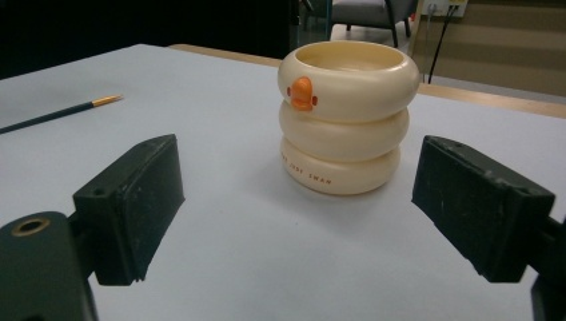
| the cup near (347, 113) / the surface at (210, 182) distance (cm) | 13 |
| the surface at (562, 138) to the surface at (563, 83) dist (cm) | 127 |
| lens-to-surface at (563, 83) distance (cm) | 117 |
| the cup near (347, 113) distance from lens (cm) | 19 |
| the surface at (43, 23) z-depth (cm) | 104 |
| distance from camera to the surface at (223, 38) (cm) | 160 |
